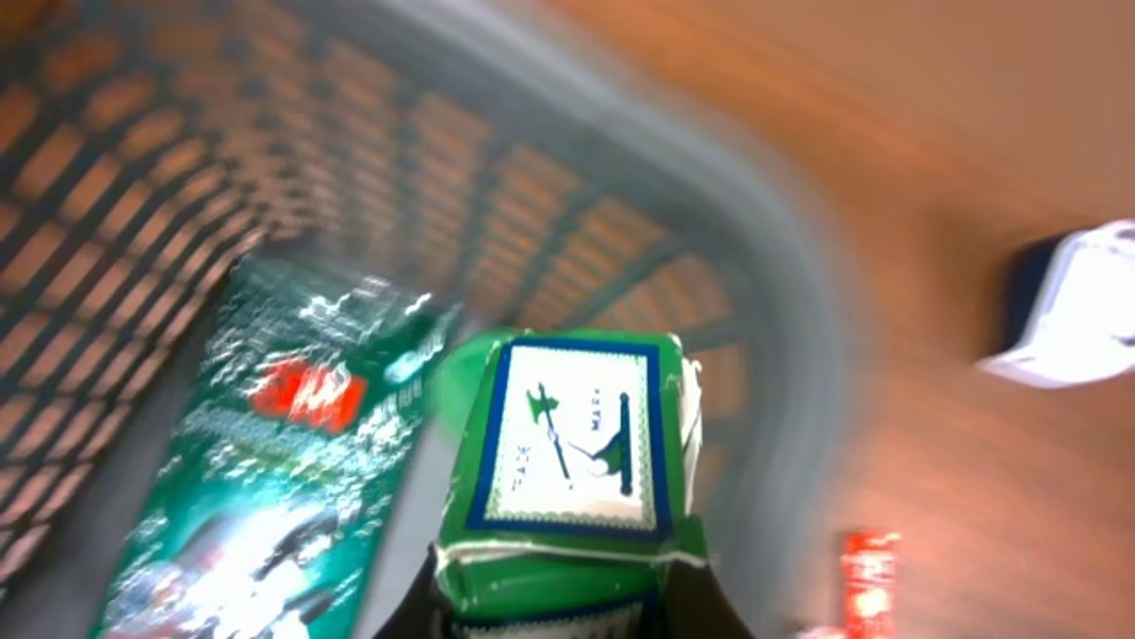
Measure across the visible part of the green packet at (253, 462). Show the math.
True span ~ 13.0 cm
Opposite edges: (174, 436), (389, 509)
Apparent span = sqrt((389 - 174)**2 + (509 - 436)**2) = 227 px
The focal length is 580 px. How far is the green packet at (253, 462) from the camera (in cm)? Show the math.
Distance from the camera = focal length * true span / apparent span = 580 * 13.0 / 227 = 33.2 cm
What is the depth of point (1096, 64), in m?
0.445
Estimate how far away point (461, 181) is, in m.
0.251
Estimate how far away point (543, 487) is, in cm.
6.9
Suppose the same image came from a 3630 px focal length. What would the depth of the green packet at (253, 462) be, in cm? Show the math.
Distance from the camera = focal length * true span / apparent span = 3630 * 13.0 / 227 = 207.9 cm
